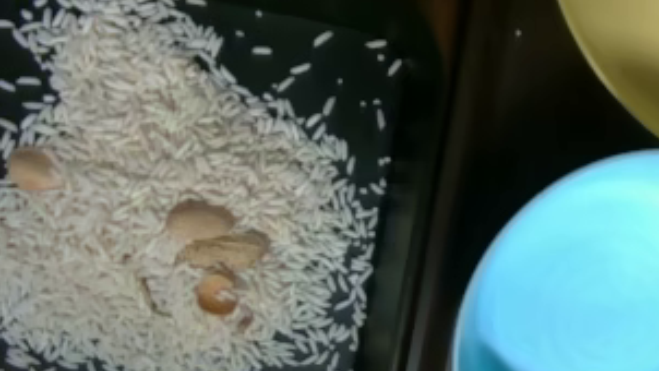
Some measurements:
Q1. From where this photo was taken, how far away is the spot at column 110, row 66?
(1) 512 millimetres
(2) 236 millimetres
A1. 2

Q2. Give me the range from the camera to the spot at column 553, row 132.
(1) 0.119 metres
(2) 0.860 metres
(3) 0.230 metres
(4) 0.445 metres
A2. 3

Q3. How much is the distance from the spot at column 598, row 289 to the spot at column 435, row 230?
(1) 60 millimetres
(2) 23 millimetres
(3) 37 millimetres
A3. 1

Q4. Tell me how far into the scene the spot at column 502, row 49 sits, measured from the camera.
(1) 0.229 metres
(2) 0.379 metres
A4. 1

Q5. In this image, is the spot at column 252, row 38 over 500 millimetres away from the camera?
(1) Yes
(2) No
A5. 2

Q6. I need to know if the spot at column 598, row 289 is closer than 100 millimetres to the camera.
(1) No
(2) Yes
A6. 1

